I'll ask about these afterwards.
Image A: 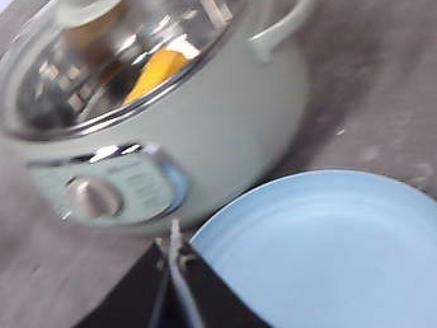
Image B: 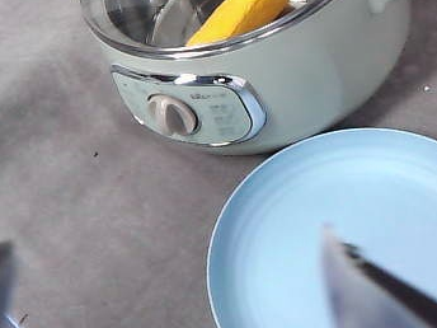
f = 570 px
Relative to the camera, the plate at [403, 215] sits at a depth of 0.41 meters.
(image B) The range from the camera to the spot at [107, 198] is 0.50 meters.
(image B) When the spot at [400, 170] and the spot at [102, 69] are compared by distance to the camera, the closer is the spot at [400, 170].
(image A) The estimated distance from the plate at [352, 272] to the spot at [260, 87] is 0.14 meters.
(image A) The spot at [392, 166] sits 0.43 meters from the camera.
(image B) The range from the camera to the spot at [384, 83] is 0.48 meters.
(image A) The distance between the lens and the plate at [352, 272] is 0.38 meters.
